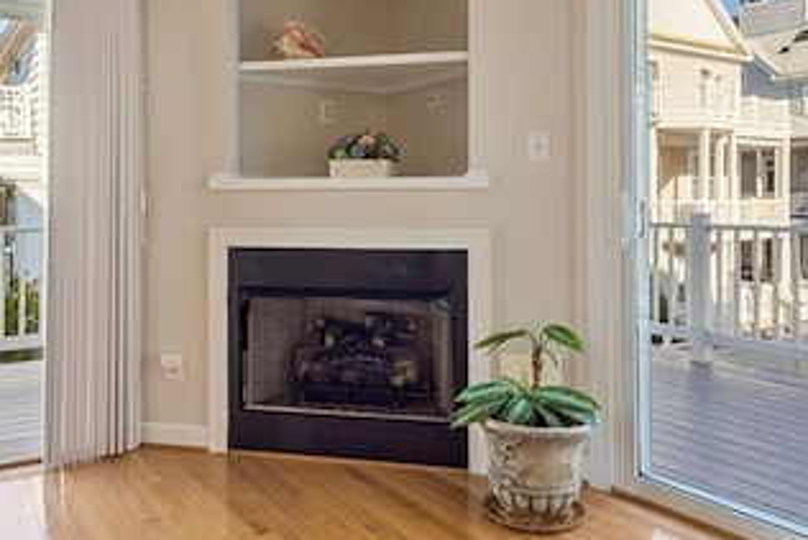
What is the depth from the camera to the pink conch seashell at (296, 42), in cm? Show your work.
Edge pixels: (272, 45), (325, 45)
Physical span across the view ≈ 22.0 cm
Apparent span = 325 - 272 = 53 px
Focal length ≈ 780 px
Distance = focal length · physical span / apparent span = 780 · 22.0 / 53 = 323.8 cm
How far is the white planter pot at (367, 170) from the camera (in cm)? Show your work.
Edge pixels: (328, 169), (397, 168)
Physical span across the view ≈ 27.6 cm
Apparent span = √((397 - 328)² + (169 - 168)²) = 69 px
Distance = focal length · physical span / apparent span = 780 · 27.6 / 69 = 312.0 cm
